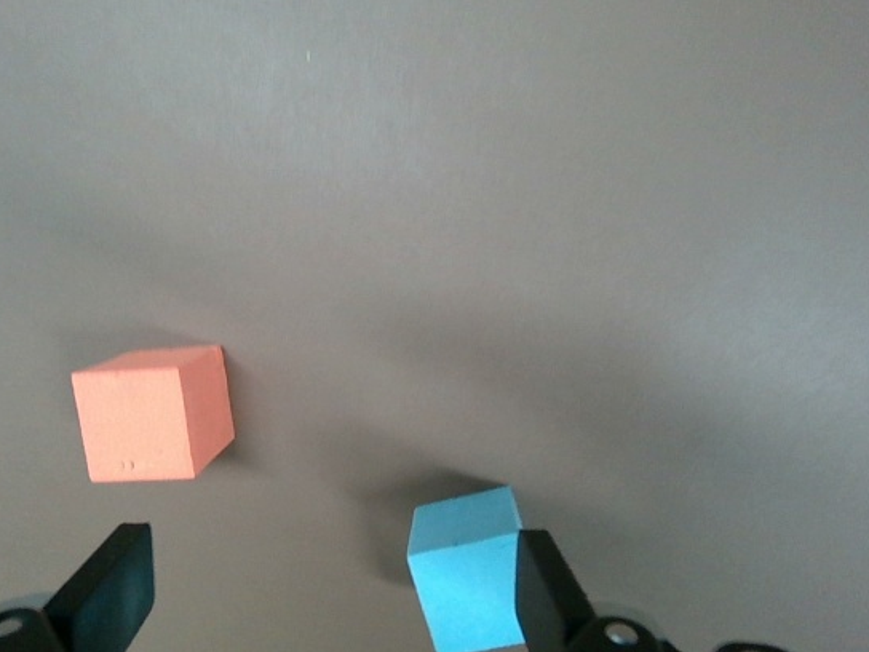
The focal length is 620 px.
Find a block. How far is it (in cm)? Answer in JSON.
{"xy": [154, 406], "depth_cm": 31.7}
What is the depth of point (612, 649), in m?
0.101
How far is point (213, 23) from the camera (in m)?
0.338
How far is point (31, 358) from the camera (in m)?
0.385
